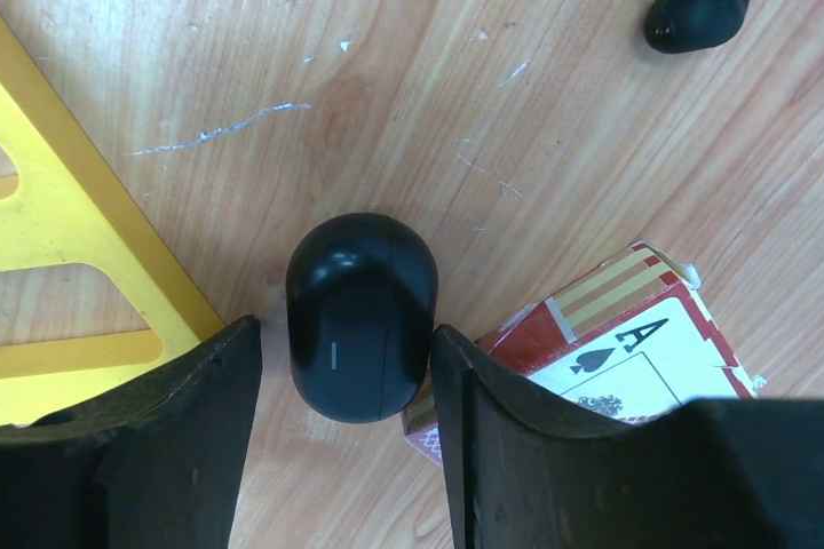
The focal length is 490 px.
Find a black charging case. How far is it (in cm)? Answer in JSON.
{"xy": [361, 308], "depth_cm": 12.0}
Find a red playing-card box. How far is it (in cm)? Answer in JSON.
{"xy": [615, 343], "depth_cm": 13.4}
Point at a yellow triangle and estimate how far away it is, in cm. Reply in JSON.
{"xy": [21, 240], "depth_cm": 11.3}
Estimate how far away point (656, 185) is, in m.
0.131
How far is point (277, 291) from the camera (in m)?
0.144
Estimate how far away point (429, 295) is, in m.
0.125
